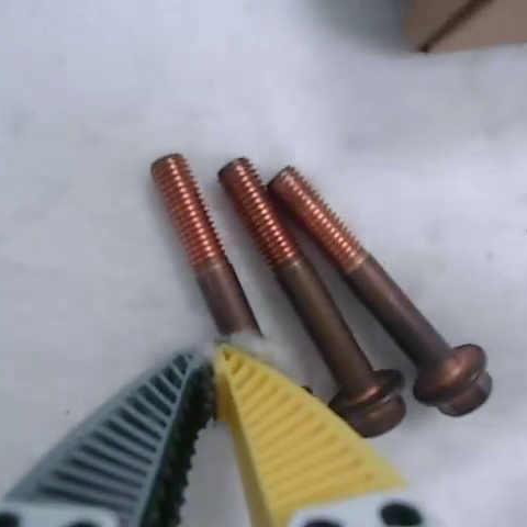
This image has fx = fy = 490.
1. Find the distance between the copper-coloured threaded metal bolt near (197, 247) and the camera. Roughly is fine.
approximately 12 cm
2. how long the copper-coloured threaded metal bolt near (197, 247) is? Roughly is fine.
approximately 5 cm
